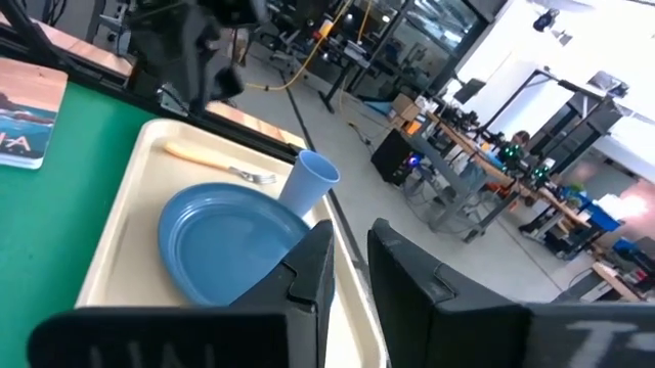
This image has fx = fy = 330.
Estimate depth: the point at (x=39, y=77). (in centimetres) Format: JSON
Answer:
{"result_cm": 48}
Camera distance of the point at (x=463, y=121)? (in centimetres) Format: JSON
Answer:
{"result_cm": 360}
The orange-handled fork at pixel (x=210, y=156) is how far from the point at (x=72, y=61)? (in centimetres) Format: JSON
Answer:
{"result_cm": 27}
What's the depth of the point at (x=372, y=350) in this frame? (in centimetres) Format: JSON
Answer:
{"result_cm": 44}
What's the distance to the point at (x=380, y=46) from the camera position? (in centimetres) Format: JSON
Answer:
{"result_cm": 449}
